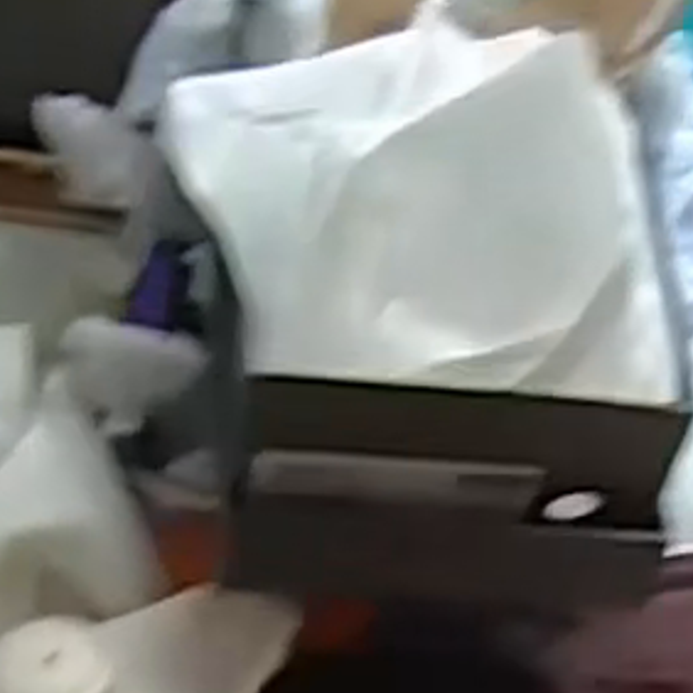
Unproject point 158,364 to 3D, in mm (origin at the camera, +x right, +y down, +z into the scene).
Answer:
(-74, 8, 666)

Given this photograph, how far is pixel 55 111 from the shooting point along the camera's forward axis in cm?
76.4

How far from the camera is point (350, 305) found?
21.15 inches

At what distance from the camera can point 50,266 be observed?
30.79 inches

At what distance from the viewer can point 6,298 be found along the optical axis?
2.630 feet

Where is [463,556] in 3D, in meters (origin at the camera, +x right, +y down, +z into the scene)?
(0.047, 0.084, 0.664)

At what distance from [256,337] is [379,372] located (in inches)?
1.72

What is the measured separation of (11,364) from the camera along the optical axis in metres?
0.763

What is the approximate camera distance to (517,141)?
18.83 inches

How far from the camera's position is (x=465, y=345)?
1.770ft

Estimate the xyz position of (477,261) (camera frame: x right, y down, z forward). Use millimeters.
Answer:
(40, -26, 513)

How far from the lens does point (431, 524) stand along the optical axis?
66.0 cm

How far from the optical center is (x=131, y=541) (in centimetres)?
62.5
